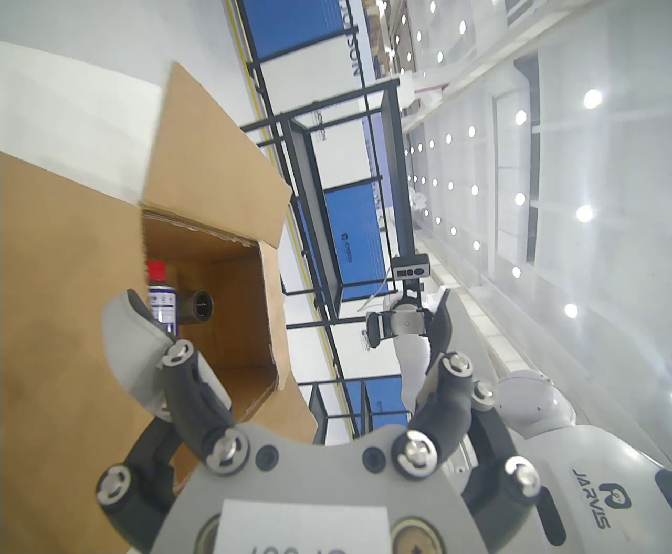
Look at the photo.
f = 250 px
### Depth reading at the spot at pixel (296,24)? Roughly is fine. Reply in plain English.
Maybe 2.3 meters.

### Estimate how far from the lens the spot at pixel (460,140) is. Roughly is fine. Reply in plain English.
Somewhere near 4.8 meters.

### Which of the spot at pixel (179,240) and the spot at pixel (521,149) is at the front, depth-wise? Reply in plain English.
The spot at pixel (179,240), it seems.

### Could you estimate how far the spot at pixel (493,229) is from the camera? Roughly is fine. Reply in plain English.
Close to 4.7 meters.

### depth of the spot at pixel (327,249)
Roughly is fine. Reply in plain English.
I'd say 1.2 meters.

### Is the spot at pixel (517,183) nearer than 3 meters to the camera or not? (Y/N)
N.

